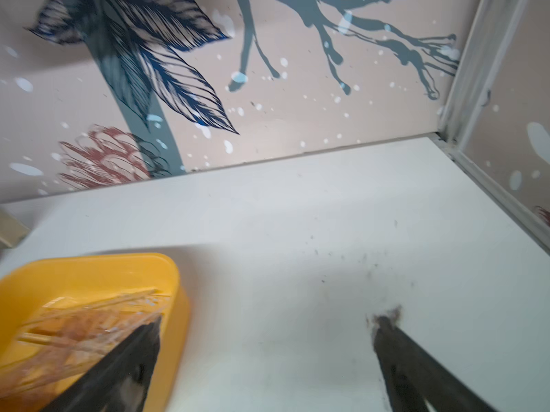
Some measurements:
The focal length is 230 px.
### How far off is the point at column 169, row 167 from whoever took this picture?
About 52.9 centimeters.

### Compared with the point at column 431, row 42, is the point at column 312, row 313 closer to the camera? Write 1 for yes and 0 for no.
1

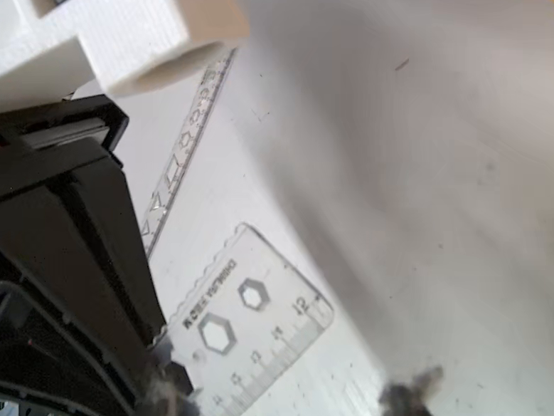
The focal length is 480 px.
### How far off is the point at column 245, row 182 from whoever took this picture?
About 28.8 centimeters.

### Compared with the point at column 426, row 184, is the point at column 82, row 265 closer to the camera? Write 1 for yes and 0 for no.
1

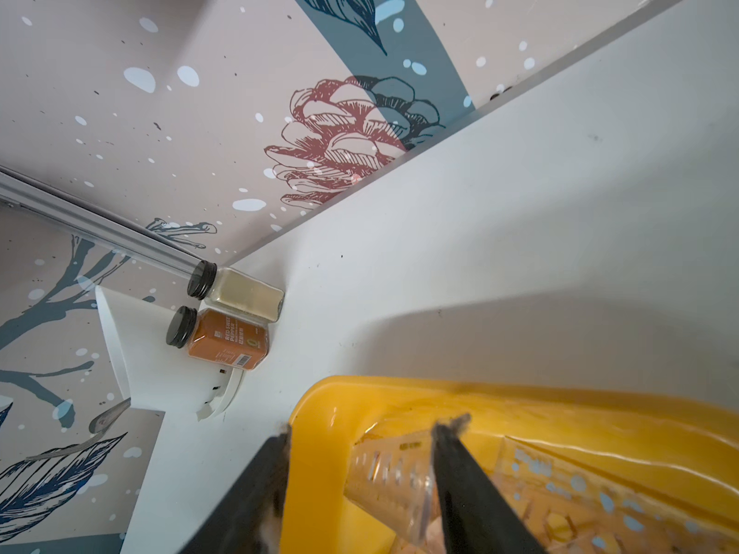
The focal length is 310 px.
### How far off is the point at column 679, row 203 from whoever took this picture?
About 17.3 centimeters.

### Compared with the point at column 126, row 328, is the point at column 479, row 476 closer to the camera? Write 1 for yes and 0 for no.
1

